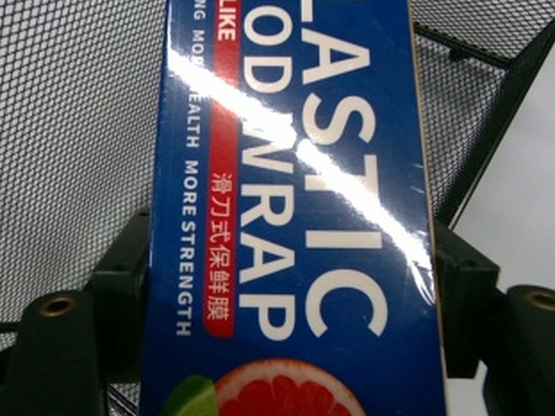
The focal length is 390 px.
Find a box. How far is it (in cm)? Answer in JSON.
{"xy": [293, 320], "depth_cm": 5.7}
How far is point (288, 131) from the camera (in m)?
0.062
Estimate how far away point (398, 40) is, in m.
0.067
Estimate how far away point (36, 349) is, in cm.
5.5
